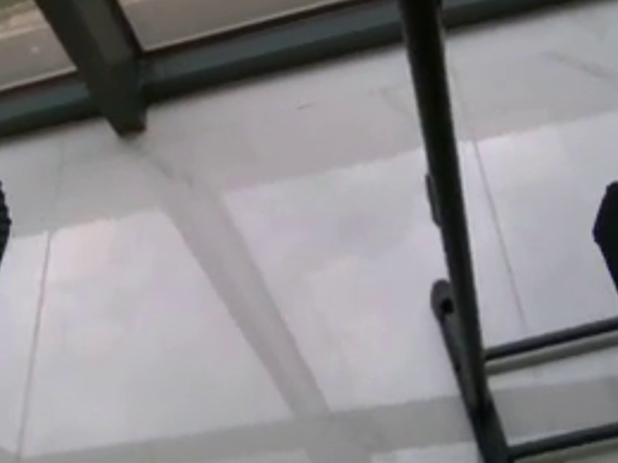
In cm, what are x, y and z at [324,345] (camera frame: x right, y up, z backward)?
(1.5, -13.7, -93.5)

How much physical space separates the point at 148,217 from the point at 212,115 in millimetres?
195

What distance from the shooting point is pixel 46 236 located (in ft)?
3.684

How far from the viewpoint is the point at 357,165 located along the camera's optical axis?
1.066 meters

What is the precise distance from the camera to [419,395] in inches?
35.44

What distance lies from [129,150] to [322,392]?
510 millimetres

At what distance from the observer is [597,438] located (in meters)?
0.854

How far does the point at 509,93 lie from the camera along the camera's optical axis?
3.533 feet

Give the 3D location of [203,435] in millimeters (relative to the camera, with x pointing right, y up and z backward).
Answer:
(-124, -237, -891)

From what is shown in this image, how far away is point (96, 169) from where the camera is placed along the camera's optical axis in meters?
1.177

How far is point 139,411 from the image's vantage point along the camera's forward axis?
3.036ft

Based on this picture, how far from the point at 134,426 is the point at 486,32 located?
2.405 feet

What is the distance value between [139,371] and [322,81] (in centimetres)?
50.4

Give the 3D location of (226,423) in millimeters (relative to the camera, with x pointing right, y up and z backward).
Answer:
(-97, -224, -896)

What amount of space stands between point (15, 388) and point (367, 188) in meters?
0.531

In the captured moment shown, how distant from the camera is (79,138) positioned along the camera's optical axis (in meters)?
1.227

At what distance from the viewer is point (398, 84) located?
113.8 cm

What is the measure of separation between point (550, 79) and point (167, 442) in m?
0.689
